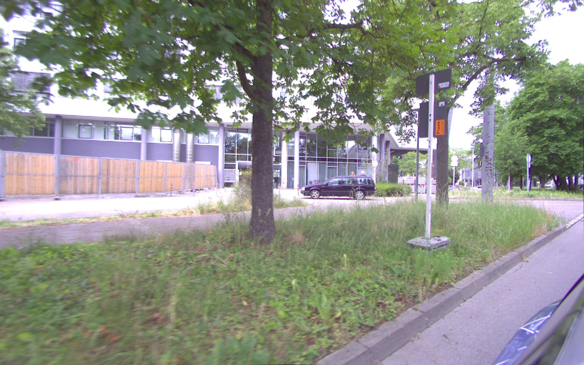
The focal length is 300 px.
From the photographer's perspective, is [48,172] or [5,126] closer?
[48,172]

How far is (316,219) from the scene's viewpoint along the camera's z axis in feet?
24.8

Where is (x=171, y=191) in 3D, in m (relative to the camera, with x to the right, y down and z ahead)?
(-7.99, 0.82, 20.73)

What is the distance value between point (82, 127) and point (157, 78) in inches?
1322

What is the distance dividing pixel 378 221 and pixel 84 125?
32363 mm

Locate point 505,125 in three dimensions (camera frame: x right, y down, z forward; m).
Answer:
(17.89, -4.25, 24.84)

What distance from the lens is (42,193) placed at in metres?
14.8

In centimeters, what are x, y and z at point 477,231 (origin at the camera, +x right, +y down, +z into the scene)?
(389, 103, 621)

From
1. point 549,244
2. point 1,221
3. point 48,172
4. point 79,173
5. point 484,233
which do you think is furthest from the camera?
point 79,173

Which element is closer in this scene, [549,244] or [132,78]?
[132,78]

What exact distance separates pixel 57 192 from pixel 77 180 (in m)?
1.05

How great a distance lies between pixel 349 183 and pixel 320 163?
1459cm

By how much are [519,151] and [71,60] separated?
29.4m

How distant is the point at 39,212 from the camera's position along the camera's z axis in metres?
10.4

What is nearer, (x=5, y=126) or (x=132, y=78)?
(x=132, y=78)

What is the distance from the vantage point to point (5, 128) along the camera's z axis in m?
22.1

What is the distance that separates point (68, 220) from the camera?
8.42 m

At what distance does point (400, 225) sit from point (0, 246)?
288 inches

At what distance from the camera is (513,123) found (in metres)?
26.6

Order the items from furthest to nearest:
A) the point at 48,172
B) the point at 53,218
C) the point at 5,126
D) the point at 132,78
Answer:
the point at 5,126 > the point at 48,172 > the point at 53,218 > the point at 132,78

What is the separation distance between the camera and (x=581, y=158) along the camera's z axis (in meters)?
24.3

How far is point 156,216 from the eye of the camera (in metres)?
9.13

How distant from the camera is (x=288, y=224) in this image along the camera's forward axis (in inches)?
264
